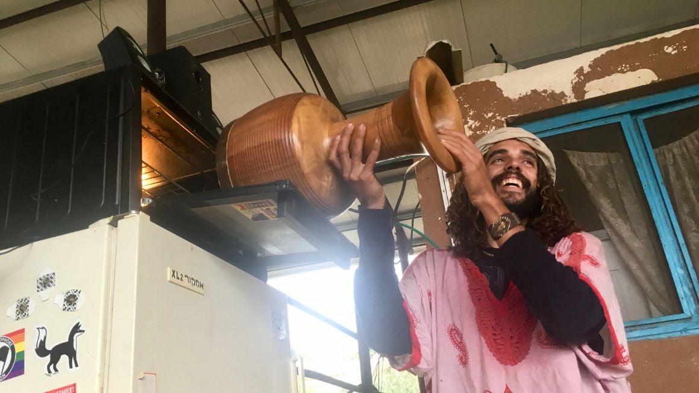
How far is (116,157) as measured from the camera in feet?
2.45

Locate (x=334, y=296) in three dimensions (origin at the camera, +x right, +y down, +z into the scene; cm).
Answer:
(-15, 98, 493)

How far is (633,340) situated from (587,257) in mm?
710

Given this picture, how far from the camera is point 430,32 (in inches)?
101

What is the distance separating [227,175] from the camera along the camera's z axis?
0.86m

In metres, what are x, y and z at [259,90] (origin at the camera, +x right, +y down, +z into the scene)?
(-0.52, -0.61, 2.89)

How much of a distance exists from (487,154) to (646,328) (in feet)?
2.50

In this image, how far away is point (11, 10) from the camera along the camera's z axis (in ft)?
7.75

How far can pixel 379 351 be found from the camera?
3.29ft

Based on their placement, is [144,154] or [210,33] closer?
[144,154]

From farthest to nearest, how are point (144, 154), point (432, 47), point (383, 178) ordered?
1. point (383, 178)
2. point (432, 47)
3. point (144, 154)

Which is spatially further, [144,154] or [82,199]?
[144,154]

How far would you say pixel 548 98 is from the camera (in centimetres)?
165

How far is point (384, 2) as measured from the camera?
242 centimetres

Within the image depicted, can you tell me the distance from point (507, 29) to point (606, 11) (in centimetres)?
48

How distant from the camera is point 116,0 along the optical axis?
2.33 metres

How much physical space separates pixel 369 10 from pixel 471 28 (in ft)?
1.74

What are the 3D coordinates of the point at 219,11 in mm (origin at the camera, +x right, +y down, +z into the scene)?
(-628, -889, 2422)

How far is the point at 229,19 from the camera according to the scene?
2.46 metres

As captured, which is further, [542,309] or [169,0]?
[169,0]

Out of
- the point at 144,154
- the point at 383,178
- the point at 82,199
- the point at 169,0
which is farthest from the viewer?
the point at 383,178

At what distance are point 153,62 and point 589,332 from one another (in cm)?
109

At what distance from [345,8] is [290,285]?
349 cm
